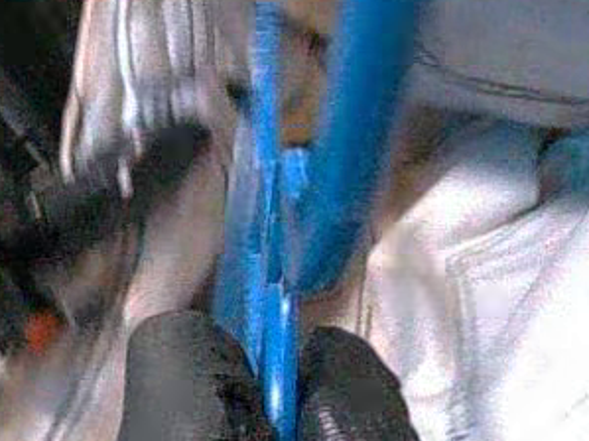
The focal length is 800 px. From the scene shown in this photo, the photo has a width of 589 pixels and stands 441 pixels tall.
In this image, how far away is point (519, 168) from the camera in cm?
40.4

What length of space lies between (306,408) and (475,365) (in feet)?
0.83

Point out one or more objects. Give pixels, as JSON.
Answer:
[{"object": "thin blue plastic hanger", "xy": [361, 71]}]

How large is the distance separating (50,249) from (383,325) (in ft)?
0.50

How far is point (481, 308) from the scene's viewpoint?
0.34 meters

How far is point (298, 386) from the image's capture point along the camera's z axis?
8.0 centimetres

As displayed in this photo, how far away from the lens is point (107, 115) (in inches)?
11.14

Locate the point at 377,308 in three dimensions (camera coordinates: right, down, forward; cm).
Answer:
(3.7, 4.0, 36.7)

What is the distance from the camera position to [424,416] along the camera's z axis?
301 mm

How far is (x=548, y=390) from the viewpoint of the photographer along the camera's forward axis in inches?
11.26

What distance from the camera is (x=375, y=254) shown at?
1.260 feet

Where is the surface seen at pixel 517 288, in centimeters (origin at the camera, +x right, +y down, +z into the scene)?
(9.2, 2.9, 34.8)

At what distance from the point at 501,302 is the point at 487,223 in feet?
0.16

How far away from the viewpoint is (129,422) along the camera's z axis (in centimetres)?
7.1
